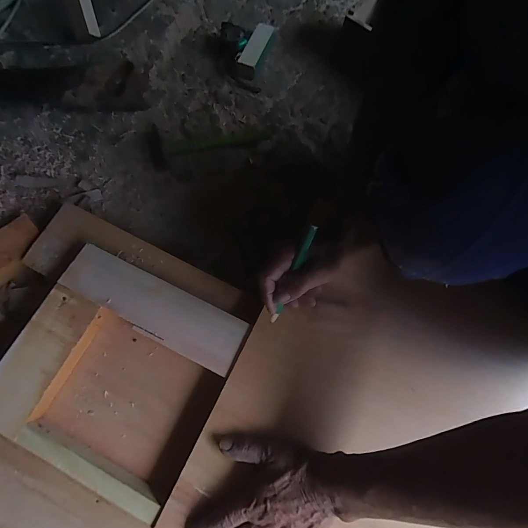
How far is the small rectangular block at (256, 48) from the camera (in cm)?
66.5
